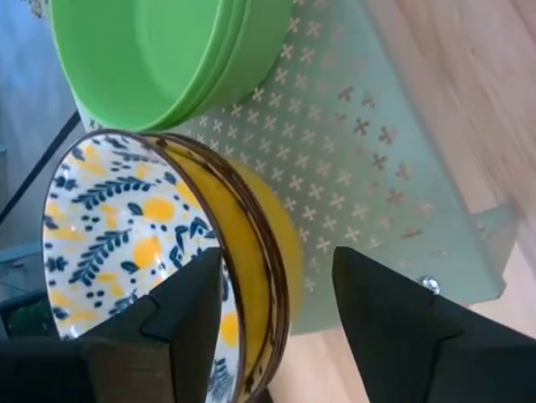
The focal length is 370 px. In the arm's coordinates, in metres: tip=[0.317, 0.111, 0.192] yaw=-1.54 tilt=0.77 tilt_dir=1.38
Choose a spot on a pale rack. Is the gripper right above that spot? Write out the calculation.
Pale rack: at (359, 164)
Where the gripper would land: (379, 223)
Offset right in the image ≈ -0.010 m
Offset up in the image ≈ 0.025 m
Image right, in the arm's axes = (cos(yaw), sin(yaw)) = (cos(-1.54), sin(-1.54)) = (0.031, -1.000)
Image up, in the arm's axes = (-sin(yaw), cos(yaw)) = (1.000, 0.031)
Move = offset right × image right + offset up × image up = -0.010 × (0.031, -1.000) + 0.025 × (1.000, 0.031) = (0.025, 0.011) m
Target = tip + move = (0.317, 0.111) + (0.025, 0.011) = (0.342, 0.122) m
Distance to move = √(0.025² + 0.011²) = 0.027 m
Lined up (within 0.02 m)? 0.027 ≥ 0.02, so no
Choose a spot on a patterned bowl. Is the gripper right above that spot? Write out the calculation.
Patterned bowl: at (123, 261)
Where the gripper would land: (379, 223)
Offset right in the image ≈ -0.103 m
Offset up in the image ≈ -0.026 m
Image right, in the arm's axes = (cos(yaw), sin(yaw)) = (cos(-1.54), sin(-1.54)) = (0.031, -1.000)
Image up, in the arm's axes = (-sin(yaw), cos(yaw)) = (1.000, 0.031)
Move = offset right × image right + offset up × image up = -0.103 × (0.031, -1.000) + (-0.026) × (1.000, 0.031) = (-0.029, 0.102) m
Target = tip + move = (0.317, 0.111) + (-0.029, 0.102) = (0.288, 0.213) m
Distance to move = √((-0.029)² + 0.102²) = 0.106 m
Lined up (within 0.02 m)? 0.106 ≥ 0.02, so no
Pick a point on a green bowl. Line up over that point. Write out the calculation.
Green bowl: at (169, 48)
Where the gripper would land: (379, 223)
Offset right in the image ≈ -0.111 m
Offset up in the image ≈ 0.081 m
Image right, in the arm's axes = (cos(yaw), sin(yaw)) = (cos(-1.54), sin(-1.54)) = (0.031, -1.000)
Image up, in the arm's axes = (-sin(yaw), cos(yaw)) = (1.000, 0.031)
Move = offset right × image right + offset up × image up = -0.111 × (0.031, -1.000) + 0.081 × (1.000, 0.031) = (0.078, 0.114) m
Target = tip + move = (0.317, 0.111) + (0.078, 0.114) = (0.395, 0.225) m
Distance to move = √(0.078² + 0.114²) = 0.138 m
Lined up to begin with (within 0.02 m)? 0.138 ≥ 0.02, so no
